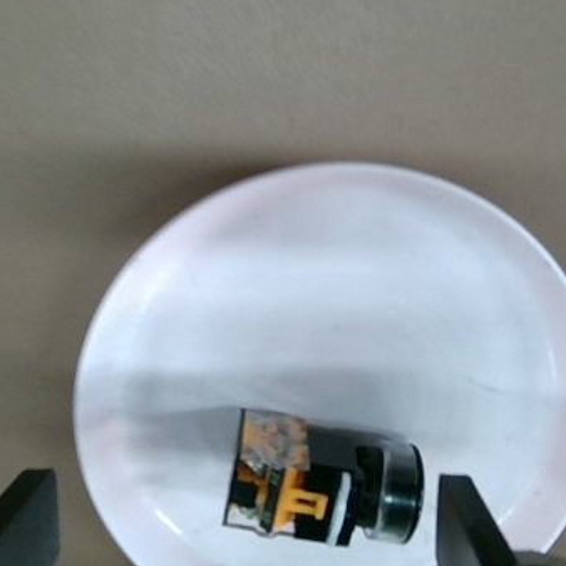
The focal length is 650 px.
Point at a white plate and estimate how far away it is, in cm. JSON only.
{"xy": [349, 293], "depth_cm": 23.4}
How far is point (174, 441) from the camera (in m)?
0.24
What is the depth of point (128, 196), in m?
0.23
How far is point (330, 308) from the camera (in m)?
0.23
